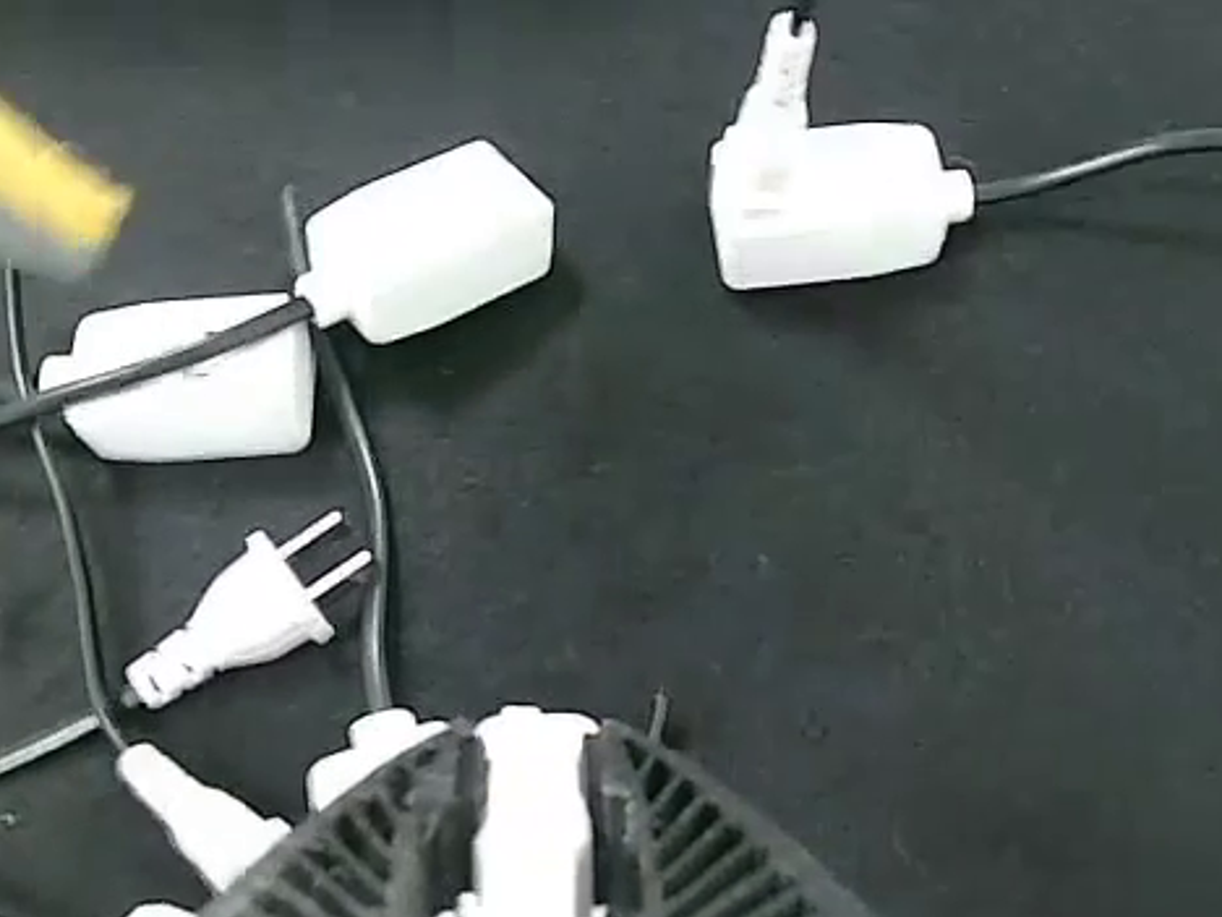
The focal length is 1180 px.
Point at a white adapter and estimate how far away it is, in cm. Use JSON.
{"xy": [831, 205], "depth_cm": 25.7}
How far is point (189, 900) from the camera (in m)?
0.223
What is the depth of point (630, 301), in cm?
27.3
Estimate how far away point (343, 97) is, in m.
0.308
